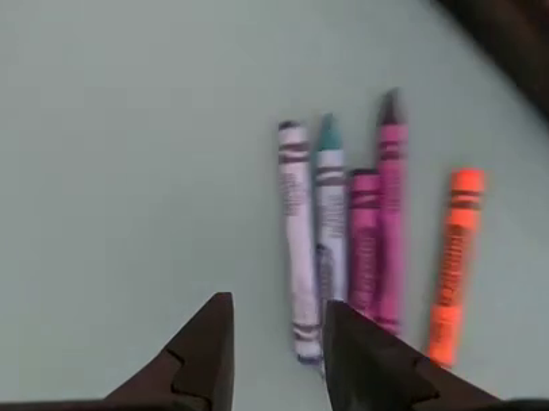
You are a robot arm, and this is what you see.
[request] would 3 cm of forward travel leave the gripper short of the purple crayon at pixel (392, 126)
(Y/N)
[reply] Y
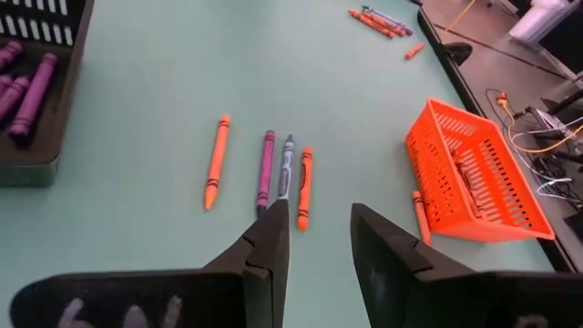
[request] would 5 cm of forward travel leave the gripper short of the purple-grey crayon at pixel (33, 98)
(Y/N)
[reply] Y
